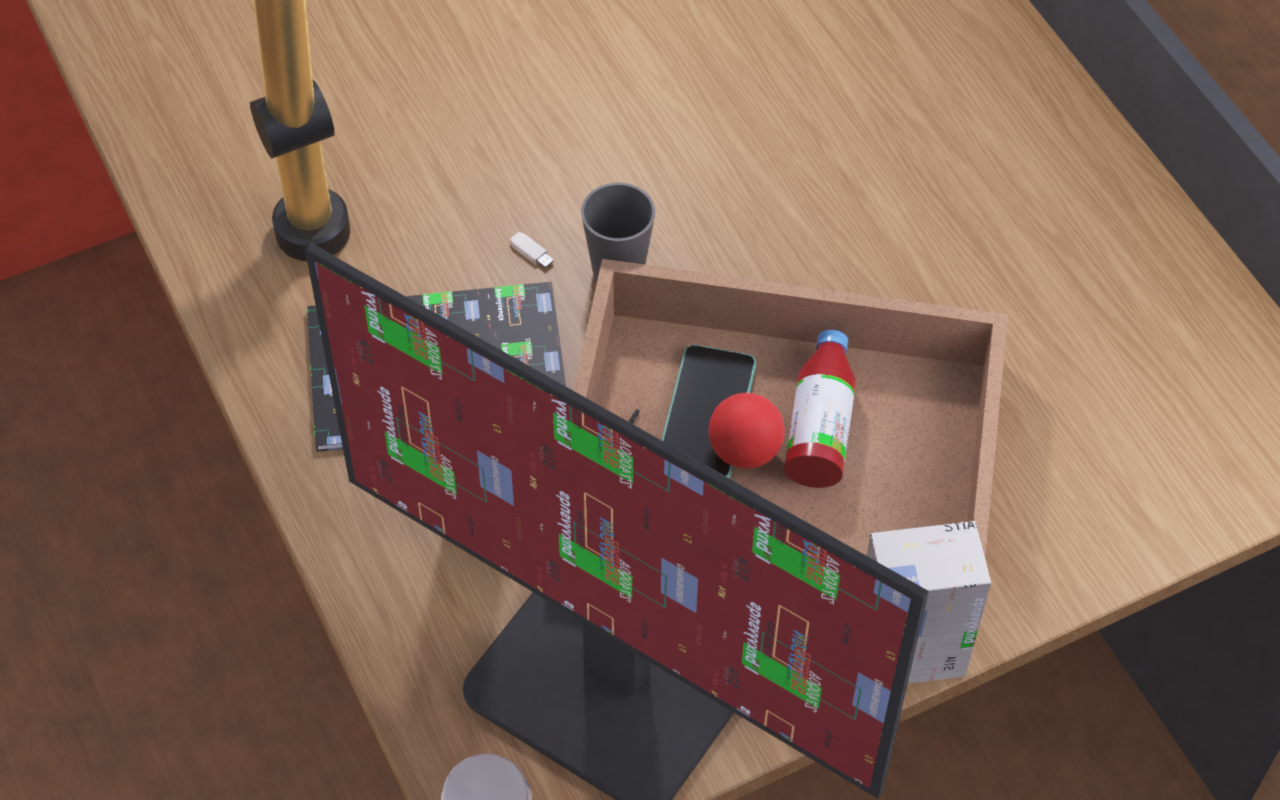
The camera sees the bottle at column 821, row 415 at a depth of 2.14 m.
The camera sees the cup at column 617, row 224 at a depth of 2.29 m.
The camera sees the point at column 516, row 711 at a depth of 2.02 m.
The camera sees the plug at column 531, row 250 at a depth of 2.31 m.
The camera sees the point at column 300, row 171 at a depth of 2.22 m.
